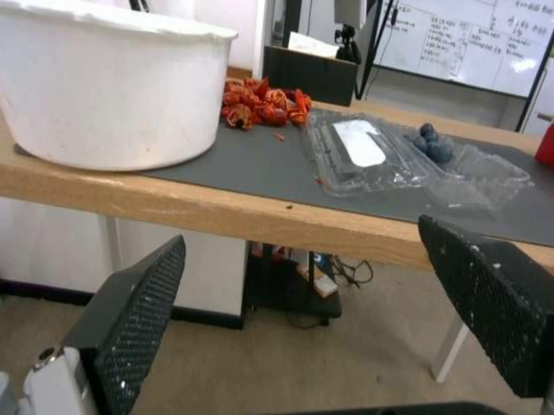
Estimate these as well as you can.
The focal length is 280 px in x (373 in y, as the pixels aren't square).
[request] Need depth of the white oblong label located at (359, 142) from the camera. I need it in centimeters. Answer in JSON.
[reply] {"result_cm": 31.6}
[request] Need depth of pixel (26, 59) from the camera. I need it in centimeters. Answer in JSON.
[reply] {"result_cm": 18.3}
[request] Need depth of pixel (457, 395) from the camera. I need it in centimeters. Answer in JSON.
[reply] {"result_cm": 108.2}
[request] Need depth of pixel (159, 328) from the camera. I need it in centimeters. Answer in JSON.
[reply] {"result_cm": 9.5}
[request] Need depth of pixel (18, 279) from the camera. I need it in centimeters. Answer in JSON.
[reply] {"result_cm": 110.1}
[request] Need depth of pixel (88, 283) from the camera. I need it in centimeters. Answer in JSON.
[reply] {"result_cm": 109.4}
